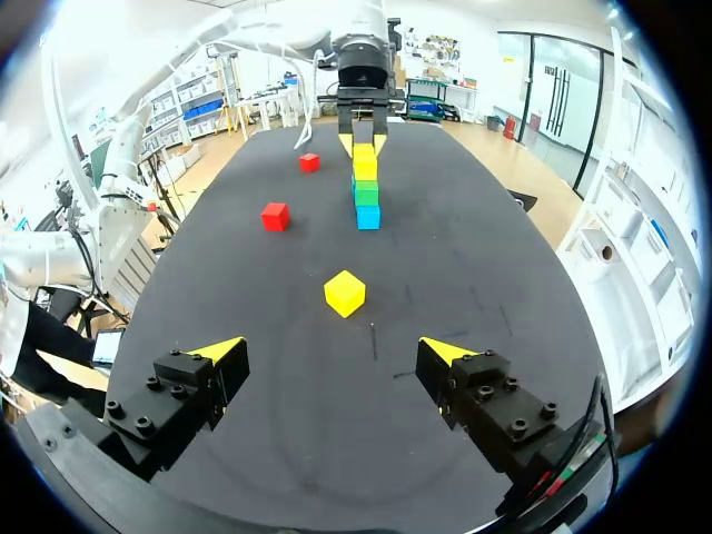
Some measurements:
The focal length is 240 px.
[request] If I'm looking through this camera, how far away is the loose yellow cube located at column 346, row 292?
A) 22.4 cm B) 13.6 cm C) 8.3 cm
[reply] A
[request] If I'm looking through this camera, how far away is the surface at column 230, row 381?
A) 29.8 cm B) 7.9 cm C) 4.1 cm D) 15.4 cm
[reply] B
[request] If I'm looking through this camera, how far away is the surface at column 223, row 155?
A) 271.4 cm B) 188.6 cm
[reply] A
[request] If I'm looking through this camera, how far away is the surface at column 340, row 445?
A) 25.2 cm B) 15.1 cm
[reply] B
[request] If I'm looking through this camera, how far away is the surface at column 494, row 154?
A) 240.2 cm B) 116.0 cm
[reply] A
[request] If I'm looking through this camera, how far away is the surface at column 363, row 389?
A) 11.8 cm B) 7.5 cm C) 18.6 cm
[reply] C
